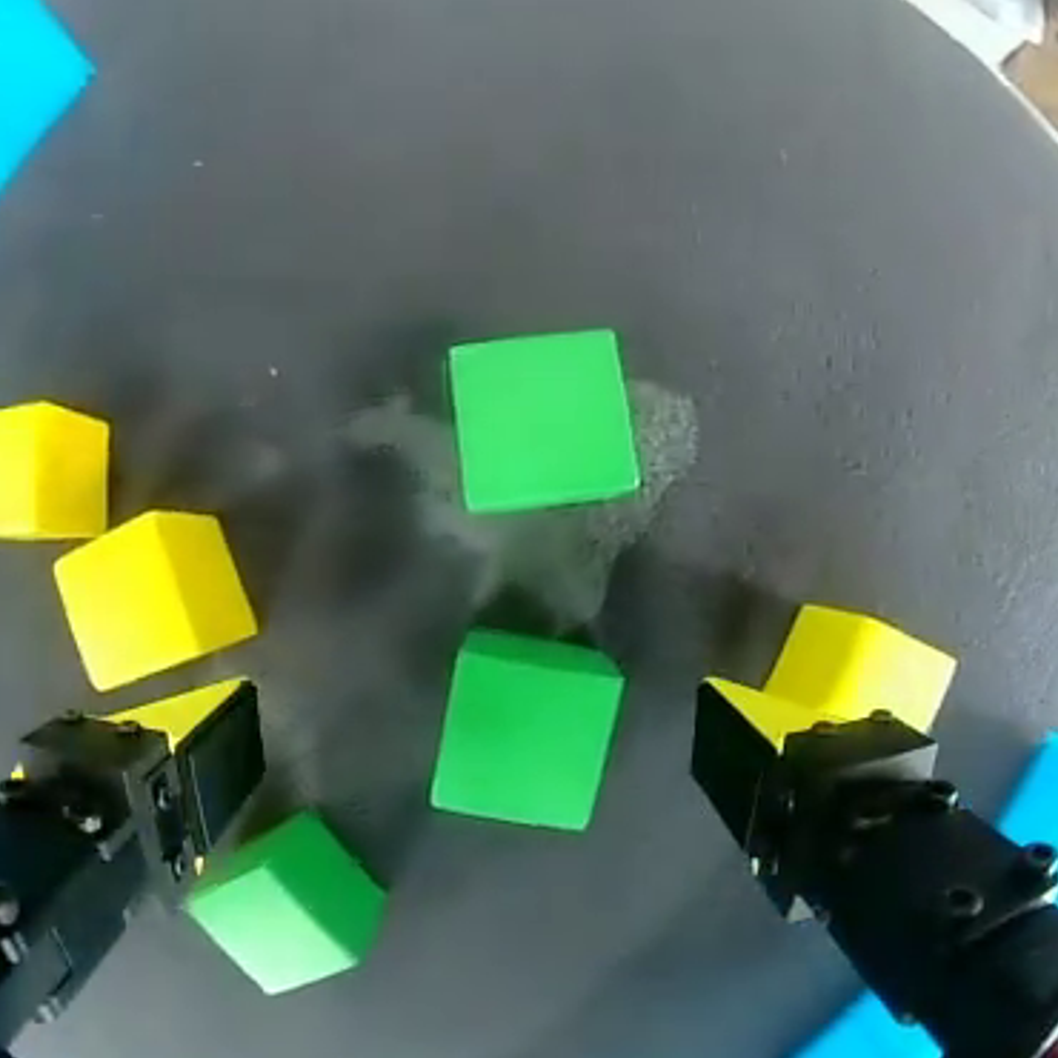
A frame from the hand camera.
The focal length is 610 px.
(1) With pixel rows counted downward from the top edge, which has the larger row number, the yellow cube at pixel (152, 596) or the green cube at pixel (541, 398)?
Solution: The yellow cube
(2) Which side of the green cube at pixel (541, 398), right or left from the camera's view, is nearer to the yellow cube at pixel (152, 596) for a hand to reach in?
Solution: Left
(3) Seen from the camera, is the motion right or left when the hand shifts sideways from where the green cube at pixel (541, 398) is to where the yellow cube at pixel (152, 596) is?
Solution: Left
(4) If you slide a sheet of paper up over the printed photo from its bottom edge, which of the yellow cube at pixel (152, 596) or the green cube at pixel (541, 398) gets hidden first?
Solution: The yellow cube
